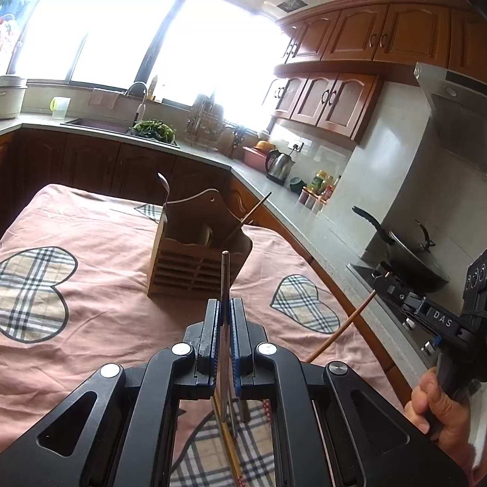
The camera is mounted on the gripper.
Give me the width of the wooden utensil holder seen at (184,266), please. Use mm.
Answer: Approximately 154 millimetres.
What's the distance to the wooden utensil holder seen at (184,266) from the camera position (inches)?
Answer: Approximately 14.0 inches.
